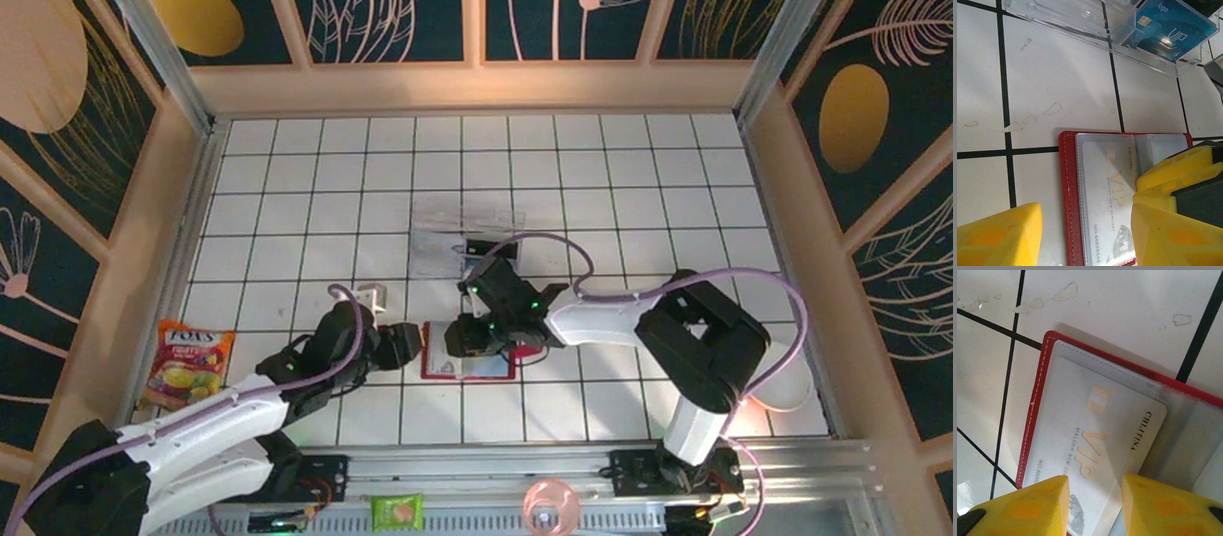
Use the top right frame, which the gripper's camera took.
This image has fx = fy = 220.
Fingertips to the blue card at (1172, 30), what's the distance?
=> roughly 19.2 cm
